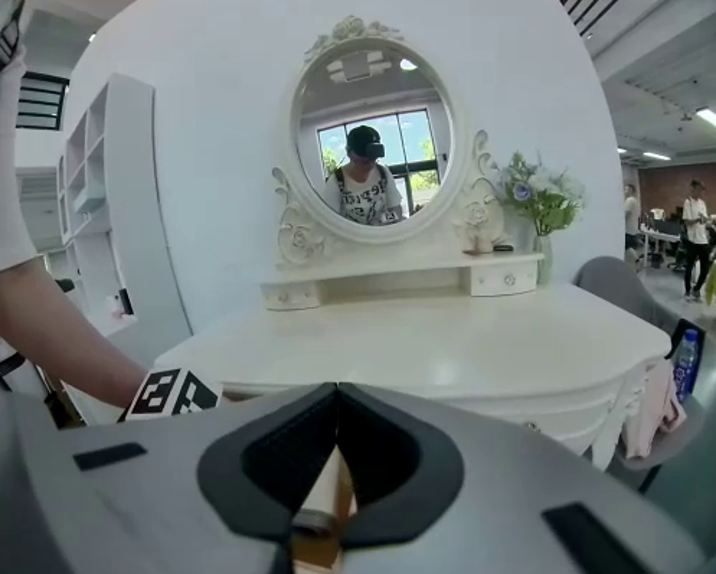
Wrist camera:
Prompt: Next: depth of the point at (291, 127) minus depth of the point at (491, 398).
Response: Around 11.7 in.

Prompt: Does the point at (434, 193) appear deeper in the image than the point at (507, 182)? Yes or no?
Response: Yes.

Prompt: How far from the point at (291, 127) is the point at (172, 124)?
Response: Around 26.2 in.

